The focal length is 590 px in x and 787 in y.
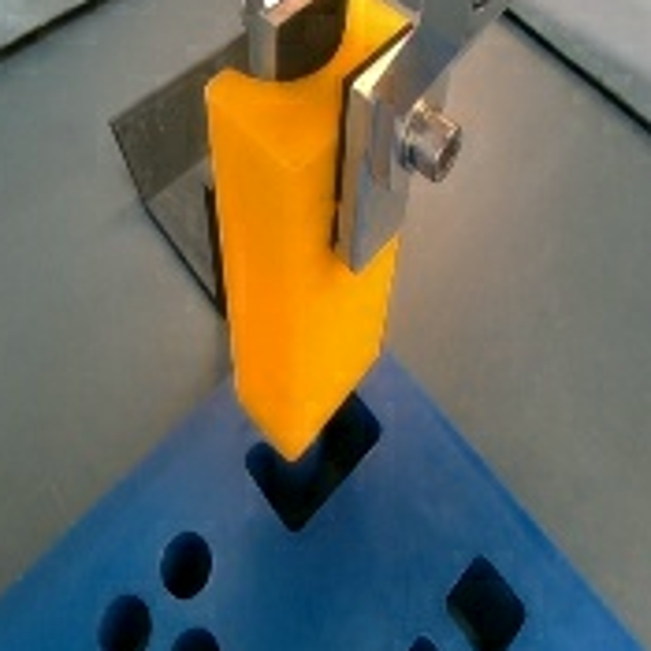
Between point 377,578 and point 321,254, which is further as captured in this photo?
point 377,578

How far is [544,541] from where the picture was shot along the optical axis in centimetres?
22.5

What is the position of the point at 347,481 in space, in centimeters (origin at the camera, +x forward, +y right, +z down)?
(22.9, 0.8, 4.6)

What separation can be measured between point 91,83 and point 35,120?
0.042m

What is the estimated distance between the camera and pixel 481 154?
382mm

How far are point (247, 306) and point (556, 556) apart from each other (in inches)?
5.60

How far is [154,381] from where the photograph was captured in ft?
0.973

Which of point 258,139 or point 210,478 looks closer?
point 258,139

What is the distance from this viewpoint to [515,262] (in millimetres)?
346

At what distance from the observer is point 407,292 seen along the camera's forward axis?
0.332 m

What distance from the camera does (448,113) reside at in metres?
0.397

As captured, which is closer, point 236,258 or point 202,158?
point 236,258

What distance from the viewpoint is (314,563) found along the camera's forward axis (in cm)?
21.5

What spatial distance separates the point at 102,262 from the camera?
1.070 ft

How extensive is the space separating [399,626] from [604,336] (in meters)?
0.191

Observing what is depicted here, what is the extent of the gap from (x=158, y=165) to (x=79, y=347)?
0.095 m

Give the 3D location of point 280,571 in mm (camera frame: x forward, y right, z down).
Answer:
(212, -16, 67)

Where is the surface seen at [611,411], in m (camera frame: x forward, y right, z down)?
(0.308, 0.148, 0.033)

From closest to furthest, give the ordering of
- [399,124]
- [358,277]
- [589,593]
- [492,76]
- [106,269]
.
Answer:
[399,124] → [358,277] → [589,593] → [106,269] → [492,76]

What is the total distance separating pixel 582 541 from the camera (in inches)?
10.94

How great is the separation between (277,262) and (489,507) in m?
0.134

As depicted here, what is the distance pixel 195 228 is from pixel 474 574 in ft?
0.673

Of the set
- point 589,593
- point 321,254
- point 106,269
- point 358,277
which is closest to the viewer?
point 321,254
